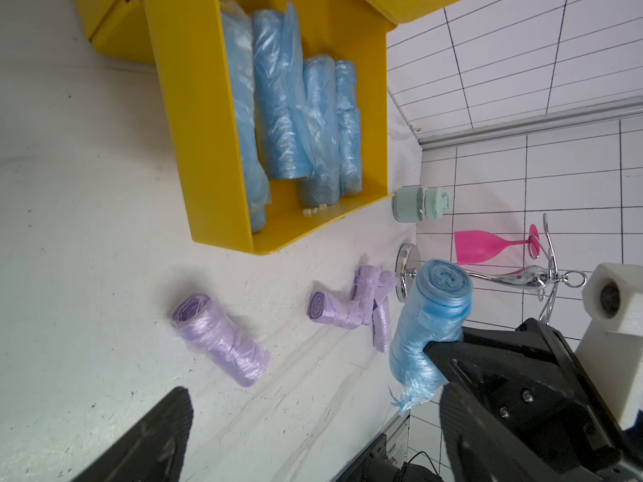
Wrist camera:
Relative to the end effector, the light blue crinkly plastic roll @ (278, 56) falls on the left.
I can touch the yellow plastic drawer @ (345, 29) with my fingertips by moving 35 millimetres to the right, 139 millimetres up and 246 millimetres forward.
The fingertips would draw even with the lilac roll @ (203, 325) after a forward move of 103 millimetres.
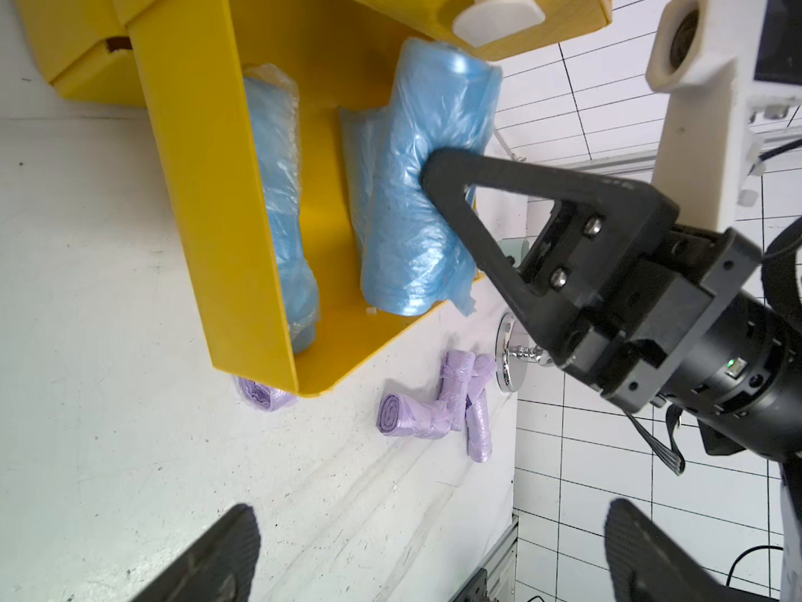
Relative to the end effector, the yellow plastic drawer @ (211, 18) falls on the left.
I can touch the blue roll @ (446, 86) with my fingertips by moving 9 millimetres to the right, 91 millimetres up and 93 millimetres forward.
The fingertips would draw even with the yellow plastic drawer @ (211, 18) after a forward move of 74 millimetres.
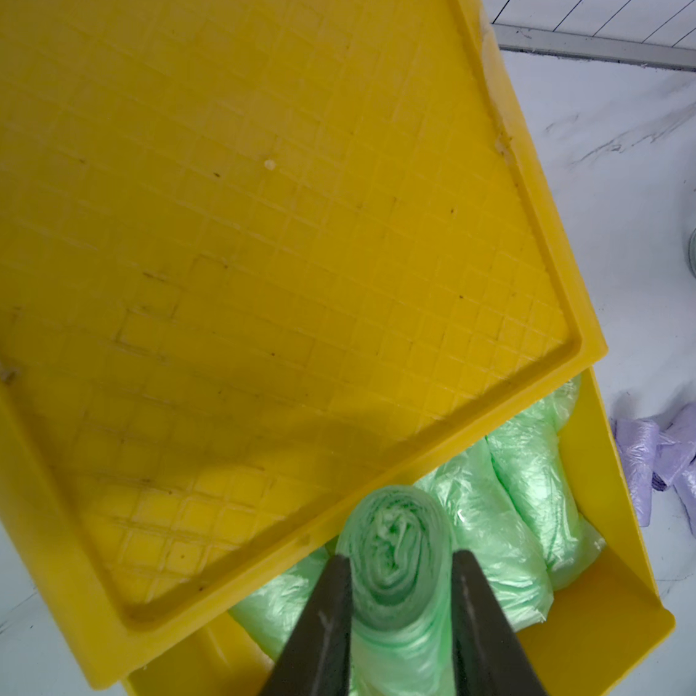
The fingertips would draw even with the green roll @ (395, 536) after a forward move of 9 millimetres.
